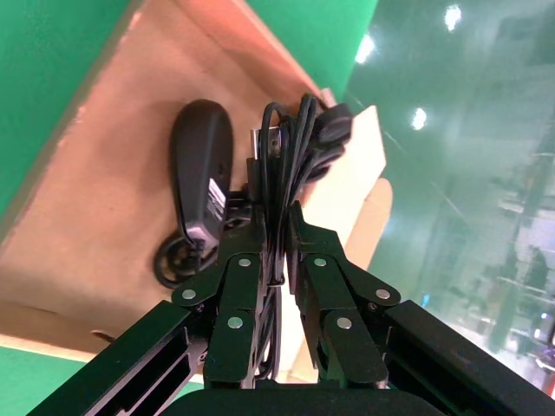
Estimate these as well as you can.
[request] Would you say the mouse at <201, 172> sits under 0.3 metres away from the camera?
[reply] Yes.
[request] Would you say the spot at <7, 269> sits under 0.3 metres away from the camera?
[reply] Yes.
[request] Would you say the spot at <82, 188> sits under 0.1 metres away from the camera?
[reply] No.
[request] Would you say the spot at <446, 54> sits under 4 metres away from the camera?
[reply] Yes.
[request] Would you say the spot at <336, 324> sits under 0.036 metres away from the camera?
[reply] No.
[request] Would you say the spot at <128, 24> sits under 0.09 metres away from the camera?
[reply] No.
